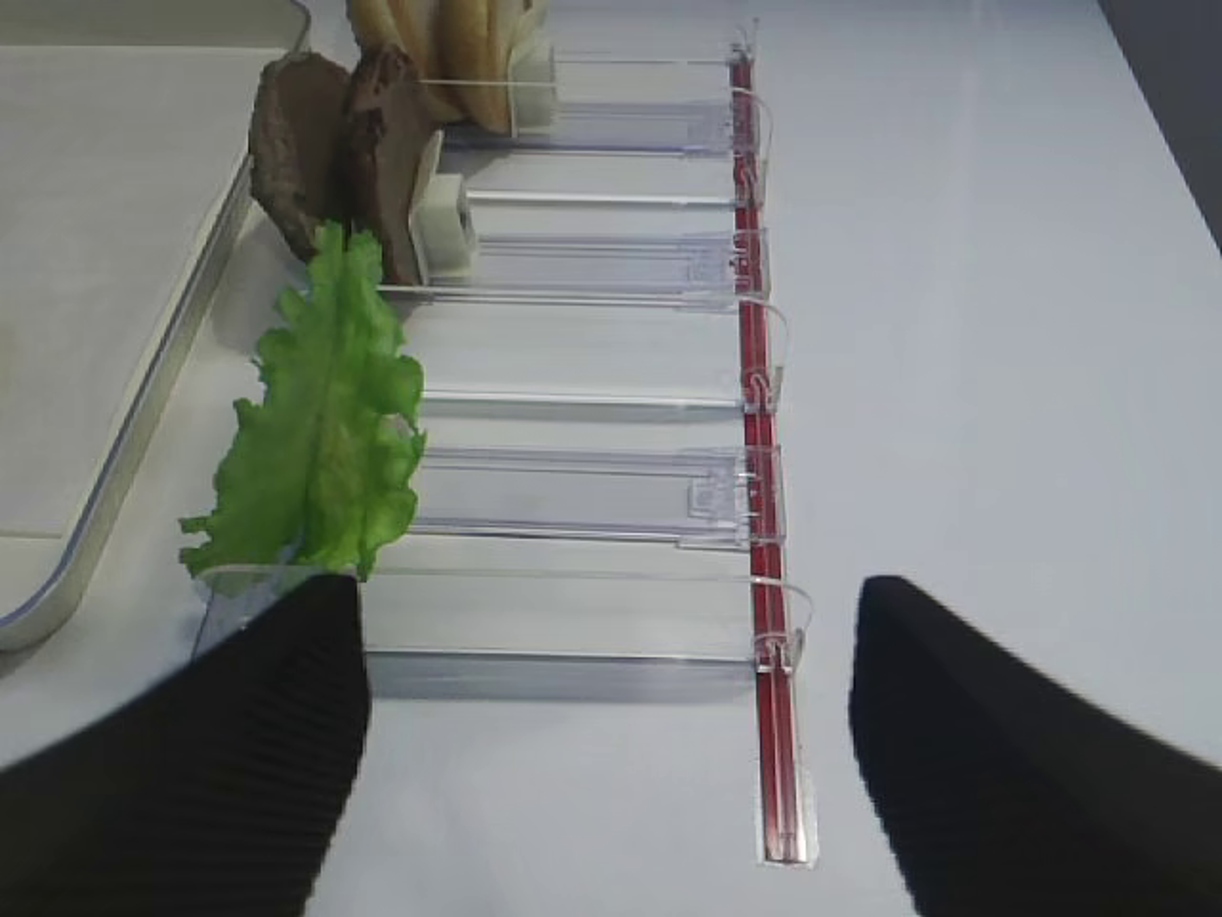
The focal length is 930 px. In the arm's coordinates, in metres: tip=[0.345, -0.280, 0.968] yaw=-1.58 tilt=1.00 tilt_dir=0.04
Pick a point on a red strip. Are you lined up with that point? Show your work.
Red strip: pixel (774, 686)
Where the gripper would land if lowered straight down: (656, 874)
Gap right in the picture ~ 0.039 m
Gap up in the picture ~ 0.053 m
Picture right, in the arm's axes = (cos(yaw), sin(yaw)) = (cos(-1.58), sin(-1.58)) = (-0.009, -1.000)
Picture up, in the arm's axes = (-sin(yaw), cos(yaw)) = (1.000, -0.009)
Move = gap right * picture right + gap up * picture up = 0.039 * (-0.009, -1.000) + 0.053 * (1.000, -0.009) = (0.053, -0.039) m
Goal = tip + move = (0.345, -0.280) + (0.053, -0.039) = (0.398, -0.319) m
Length of the move = sqrt(0.053**2 + (-0.039)**2) = 0.066 m
Lined up (within 0.02 m)? 0.066 >= 0.02, so no
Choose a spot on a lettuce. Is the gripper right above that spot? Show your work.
Lettuce: pixel (312, 478)
Where the gripper would land if lowered straight down: (656, 874)
Gap right in the picture ~ -0.101 m
Gap up in the picture ~ 0.102 m
Picture right, in the arm's axes = (cos(yaw), sin(yaw)) = (cos(-1.58), sin(-1.58)) = (-0.009, -1.000)
Picture up, in the arm's axes = (-sin(yaw), cos(yaw)) = (1.000, -0.009)
Move = gap right * picture right + gap up * picture up = -0.101 * (-0.009, -1.000) + 0.102 * (1.000, -0.009) = (0.103, 0.100) m
Goal = tip + move = (0.345, -0.280) + (0.103, 0.100) = (0.448, -0.180) m
Length of the move = sqrt(0.103**2 + 0.100**2) = 0.144 m
Lined up (within 0.02 m)? 0.144 >= 0.02, so no
